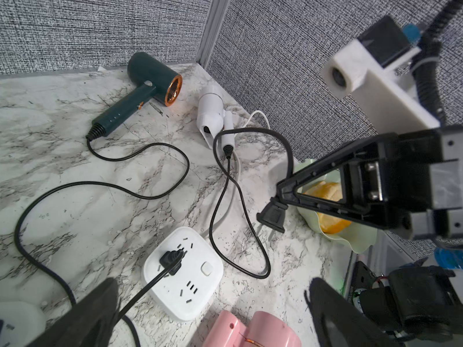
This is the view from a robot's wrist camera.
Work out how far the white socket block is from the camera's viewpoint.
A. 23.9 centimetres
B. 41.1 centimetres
A
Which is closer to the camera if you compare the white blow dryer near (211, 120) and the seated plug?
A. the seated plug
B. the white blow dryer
A
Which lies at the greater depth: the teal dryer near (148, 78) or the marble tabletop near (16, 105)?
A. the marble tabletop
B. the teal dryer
B
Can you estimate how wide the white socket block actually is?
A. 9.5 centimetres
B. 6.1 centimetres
A
